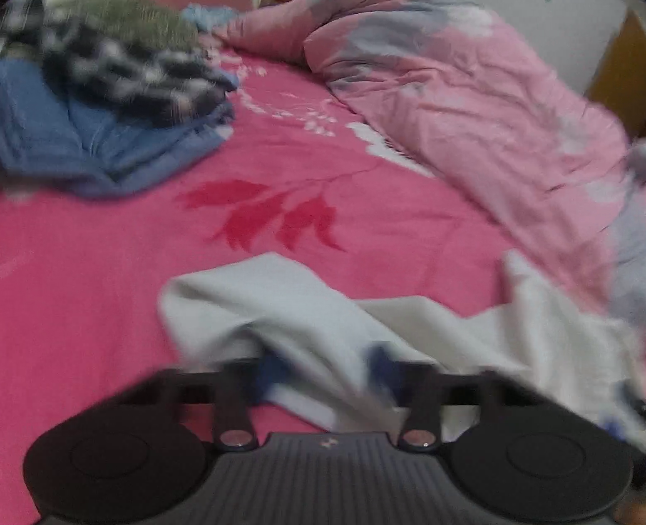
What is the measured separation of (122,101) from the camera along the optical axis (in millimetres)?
208

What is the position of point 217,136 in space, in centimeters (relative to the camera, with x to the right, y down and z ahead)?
(-10.6, -12.7, 27.9)

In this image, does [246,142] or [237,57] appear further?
[237,57]

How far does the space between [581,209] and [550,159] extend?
105 millimetres

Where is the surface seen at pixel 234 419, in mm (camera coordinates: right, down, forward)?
(-21, 38, 65)

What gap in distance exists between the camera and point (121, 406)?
6.0 centimetres

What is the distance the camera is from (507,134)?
40.5cm

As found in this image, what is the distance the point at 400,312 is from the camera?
166 mm

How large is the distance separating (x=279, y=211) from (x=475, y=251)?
0.199m

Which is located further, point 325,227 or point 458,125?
point 458,125

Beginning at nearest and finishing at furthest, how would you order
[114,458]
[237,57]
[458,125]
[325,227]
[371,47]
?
[114,458]
[325,227]
[458,125]
[371,47]
[237,57]

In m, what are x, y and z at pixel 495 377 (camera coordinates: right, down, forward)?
(0.054, 0.036, 0.081)

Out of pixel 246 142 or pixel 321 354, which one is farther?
pixel 246 142

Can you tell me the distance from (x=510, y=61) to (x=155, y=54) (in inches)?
25.04

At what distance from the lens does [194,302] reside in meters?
0.141

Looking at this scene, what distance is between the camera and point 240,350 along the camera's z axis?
0.131m

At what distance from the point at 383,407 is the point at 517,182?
0.385 metres

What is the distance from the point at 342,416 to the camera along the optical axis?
0.124m

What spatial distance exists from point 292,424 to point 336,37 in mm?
696

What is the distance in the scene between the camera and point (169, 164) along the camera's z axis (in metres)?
0.230

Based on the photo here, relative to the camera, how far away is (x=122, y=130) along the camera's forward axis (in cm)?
21.6

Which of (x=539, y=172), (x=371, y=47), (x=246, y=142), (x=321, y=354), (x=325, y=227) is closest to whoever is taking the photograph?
(x=321, y=354)

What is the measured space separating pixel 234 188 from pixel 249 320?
14.8 centimetres
